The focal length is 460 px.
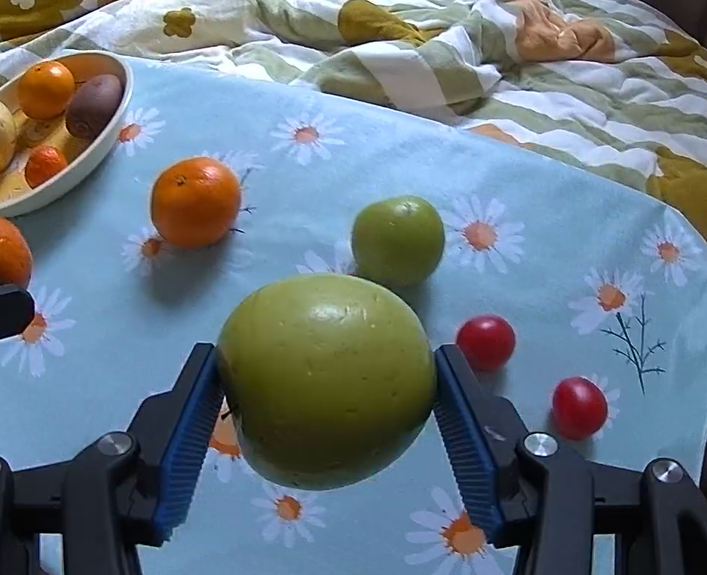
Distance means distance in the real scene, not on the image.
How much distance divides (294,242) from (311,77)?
1.077 ft

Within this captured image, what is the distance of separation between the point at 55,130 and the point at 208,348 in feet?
1.152

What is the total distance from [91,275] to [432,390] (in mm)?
255

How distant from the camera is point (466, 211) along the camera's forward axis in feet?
0.978

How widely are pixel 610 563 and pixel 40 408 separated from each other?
13.46 inches

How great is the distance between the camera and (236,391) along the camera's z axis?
102mm

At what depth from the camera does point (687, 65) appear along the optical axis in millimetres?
691

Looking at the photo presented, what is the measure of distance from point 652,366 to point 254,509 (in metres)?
0.249

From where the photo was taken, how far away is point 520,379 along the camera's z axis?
24.4 cm

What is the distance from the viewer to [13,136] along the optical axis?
29.2 centimetres

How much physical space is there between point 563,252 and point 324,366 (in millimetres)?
243

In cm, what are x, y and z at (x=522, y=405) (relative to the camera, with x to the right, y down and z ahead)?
(9.4, 6.7, 23.7)

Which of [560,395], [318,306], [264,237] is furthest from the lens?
[264,237]

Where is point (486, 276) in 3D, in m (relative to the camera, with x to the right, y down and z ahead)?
(0.082, -0.006, 0.275)

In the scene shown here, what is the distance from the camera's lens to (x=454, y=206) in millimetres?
300

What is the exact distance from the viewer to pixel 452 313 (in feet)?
0.864

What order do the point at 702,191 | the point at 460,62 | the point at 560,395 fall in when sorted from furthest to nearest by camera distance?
the point at 460,62 → the point at 702,191 → the point at 560,395

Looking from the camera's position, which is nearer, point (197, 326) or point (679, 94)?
point (197, 326)

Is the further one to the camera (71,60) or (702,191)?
(702,191)

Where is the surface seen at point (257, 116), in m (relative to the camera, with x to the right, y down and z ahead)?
(-0.076, -0.136, 0.340)

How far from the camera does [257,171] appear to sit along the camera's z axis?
1.025ft

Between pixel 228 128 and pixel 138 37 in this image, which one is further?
pixel 138 37

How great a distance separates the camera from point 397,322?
0.333 ft
